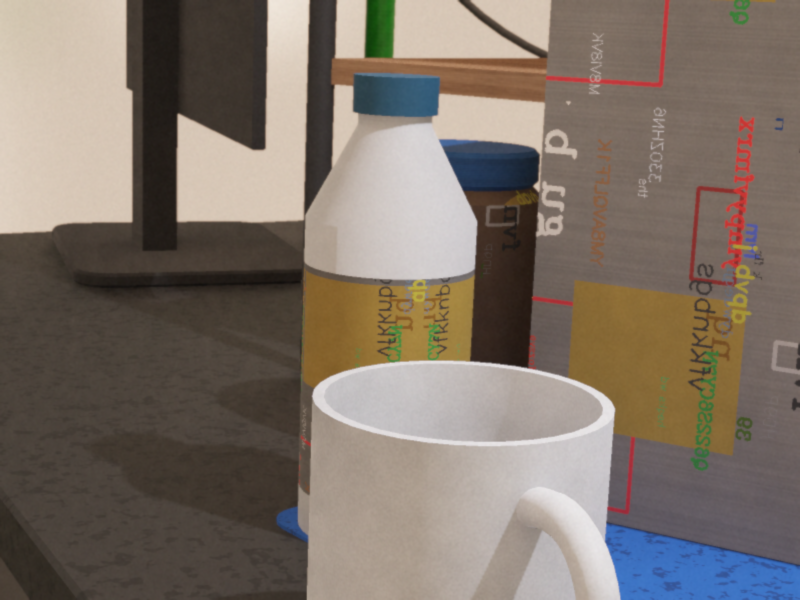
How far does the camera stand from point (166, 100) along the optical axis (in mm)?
969

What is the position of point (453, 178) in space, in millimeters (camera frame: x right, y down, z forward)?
(19, -42, 474)

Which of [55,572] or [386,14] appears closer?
[55,572]

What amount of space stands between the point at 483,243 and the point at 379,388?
0.509 ft

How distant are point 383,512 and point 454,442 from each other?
0.026 m

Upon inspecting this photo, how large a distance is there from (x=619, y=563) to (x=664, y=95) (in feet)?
0.537

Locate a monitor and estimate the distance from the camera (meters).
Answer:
(214,91), 0.853 meters

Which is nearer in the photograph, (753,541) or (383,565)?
(383,565)

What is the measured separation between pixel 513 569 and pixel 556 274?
19.0cm

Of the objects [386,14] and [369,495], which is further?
[386,14]

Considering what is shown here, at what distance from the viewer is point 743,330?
0.476m

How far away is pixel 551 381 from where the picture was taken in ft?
1.285

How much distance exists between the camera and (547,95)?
1.630 ft

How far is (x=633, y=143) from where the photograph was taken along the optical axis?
1.588 ft

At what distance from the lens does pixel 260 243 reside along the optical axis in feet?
3.406

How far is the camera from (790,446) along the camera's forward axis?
47.4 cm

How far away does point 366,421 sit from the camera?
395 millimetres

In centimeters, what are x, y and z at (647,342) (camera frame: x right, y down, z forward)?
(8.9, 1.5, 49.4)
